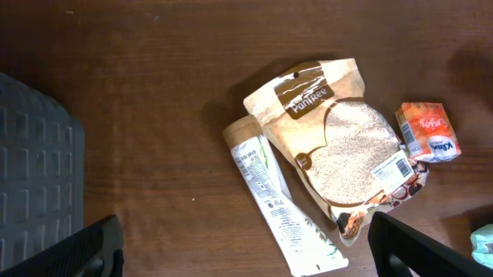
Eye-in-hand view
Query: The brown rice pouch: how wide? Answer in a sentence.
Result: The width of the brown rice pouch is 13.0cm.
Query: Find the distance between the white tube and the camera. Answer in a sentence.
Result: By my estimate, the white tube is 30.1cm from the camera.
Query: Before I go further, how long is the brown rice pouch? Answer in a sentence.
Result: At full length, the brown rice pouch measures close to 22.3cm.
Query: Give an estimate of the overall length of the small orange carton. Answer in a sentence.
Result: The actual length of the small orange carton is close to 8.0cm.
